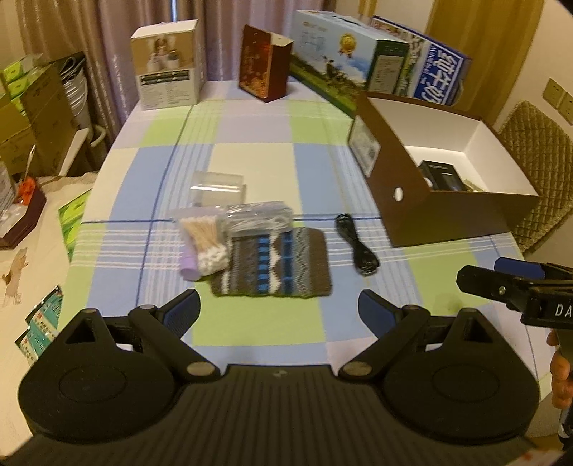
**Depth comparison between the knitted pouch at (275,263) and pixel (126,185): which is farther?**
pixel (126,185)

**Depth comparison between pixel (76,250) and pixel (504,153): which is farther?**
pixel (504,153)

**Depth comparison between pixel (220,88) and pixel (331,350): which is farther?**
pixel (220,88)

**Depth comparison between pixel (390,188) and pixel (125,29): which is farther?**
pixel (125,29)

**How far is the knitted pouch at (275,263) from pixel (76,250)? Give it in centimetres.**
30 cm

**Please compute the straight-line distance between pixel (125,29) and pixel (331,350). Give it in centimetres.**
159 cm

